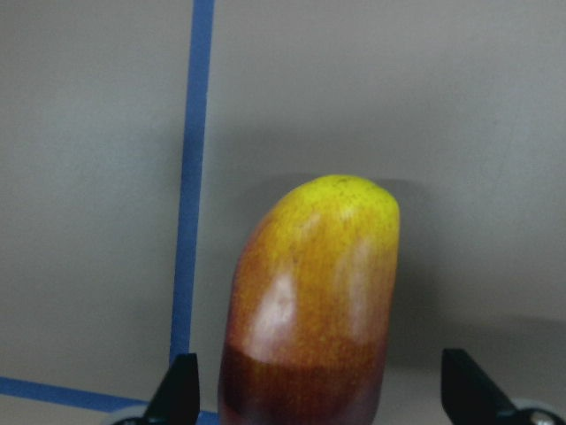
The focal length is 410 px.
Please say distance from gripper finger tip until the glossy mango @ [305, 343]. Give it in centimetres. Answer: 3.0 centimetres in a straight line.
